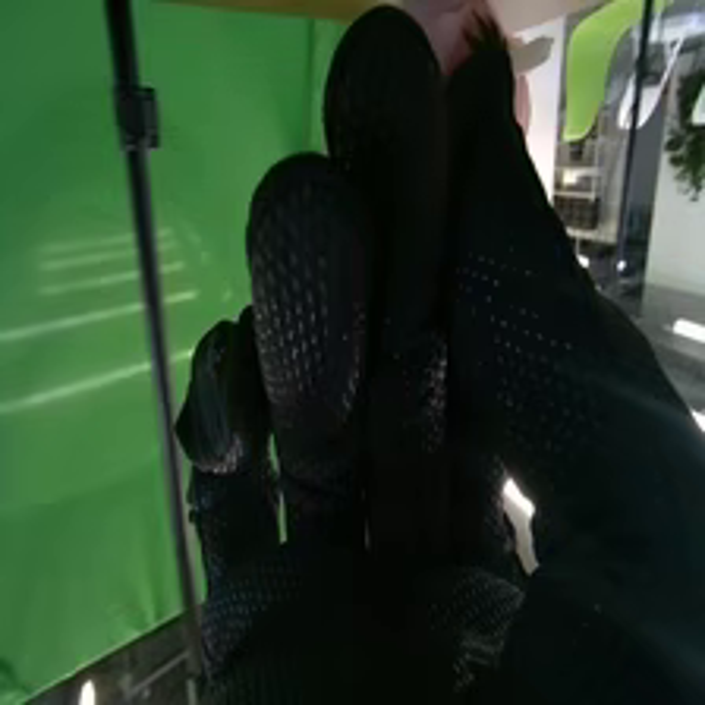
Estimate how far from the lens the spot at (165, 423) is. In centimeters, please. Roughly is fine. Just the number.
39

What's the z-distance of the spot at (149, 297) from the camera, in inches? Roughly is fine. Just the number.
14

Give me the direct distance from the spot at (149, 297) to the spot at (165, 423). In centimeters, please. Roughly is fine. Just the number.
8

